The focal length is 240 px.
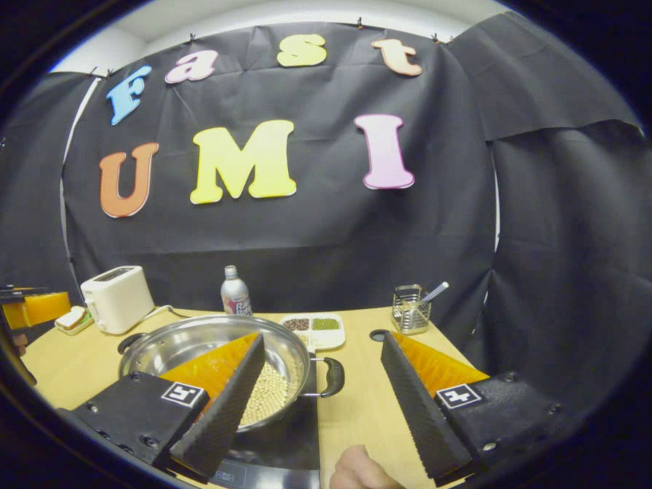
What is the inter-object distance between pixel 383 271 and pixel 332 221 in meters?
0.25

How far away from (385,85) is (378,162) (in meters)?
0.39

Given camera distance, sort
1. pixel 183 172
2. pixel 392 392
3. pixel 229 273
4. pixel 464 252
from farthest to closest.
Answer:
pixel 464 252
pixel 183 172
pixel 229 273
pixel 392 392

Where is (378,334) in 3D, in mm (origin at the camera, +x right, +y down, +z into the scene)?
(119, 230, 487)

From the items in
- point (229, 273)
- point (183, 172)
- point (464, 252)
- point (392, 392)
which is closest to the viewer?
point (392, 392)

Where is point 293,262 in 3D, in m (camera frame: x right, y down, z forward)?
(-0.103, 0.066, 0.738)

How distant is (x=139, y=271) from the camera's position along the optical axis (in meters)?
0.55

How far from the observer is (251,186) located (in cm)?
71.8

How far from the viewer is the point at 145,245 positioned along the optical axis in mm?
667

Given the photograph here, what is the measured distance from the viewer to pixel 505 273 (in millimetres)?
677

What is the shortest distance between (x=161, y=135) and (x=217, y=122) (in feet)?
0.76

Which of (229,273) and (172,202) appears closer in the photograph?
(229,273)

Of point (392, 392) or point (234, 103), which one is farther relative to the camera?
point (234, 103)

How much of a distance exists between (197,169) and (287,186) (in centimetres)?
32.6

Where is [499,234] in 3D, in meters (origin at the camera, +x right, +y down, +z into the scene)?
(0.654, -0.046, 0.707)

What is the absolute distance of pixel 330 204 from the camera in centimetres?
72.5

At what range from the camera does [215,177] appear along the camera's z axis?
2.302 ft

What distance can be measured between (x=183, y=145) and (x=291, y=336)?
2.587ft

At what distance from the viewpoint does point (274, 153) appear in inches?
28.08

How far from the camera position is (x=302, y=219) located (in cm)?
72.9

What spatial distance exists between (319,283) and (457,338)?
651mm

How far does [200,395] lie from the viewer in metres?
0.06
